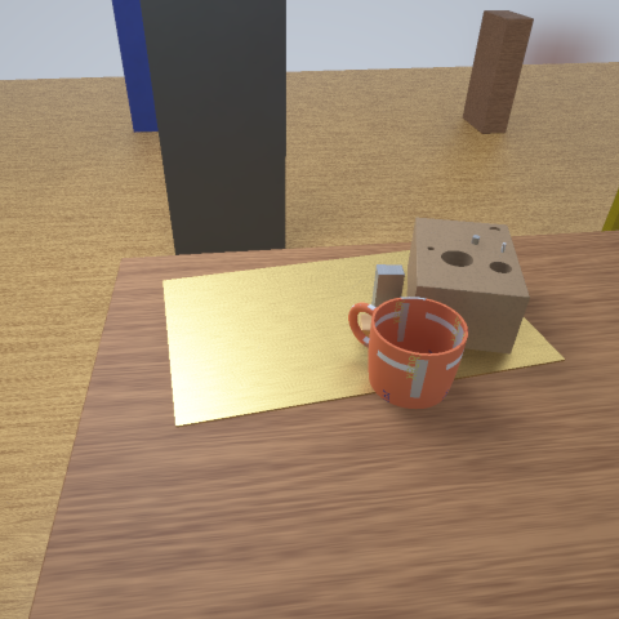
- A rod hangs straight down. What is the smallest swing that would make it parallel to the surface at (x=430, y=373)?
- 1 degree
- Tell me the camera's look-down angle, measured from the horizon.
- 37 degrees
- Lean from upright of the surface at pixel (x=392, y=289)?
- 0 degrees
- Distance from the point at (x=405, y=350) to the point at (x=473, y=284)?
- 13.6 cm
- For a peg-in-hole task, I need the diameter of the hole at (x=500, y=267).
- 2.4 cm
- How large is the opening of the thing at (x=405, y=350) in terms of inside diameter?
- 8.5 cm
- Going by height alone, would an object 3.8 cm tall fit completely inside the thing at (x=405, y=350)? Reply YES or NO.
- YES
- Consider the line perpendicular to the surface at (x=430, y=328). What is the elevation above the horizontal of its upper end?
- 2 degrees
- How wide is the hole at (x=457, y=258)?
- 3.5 cm
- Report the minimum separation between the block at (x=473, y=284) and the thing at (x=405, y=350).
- 1.7 cm
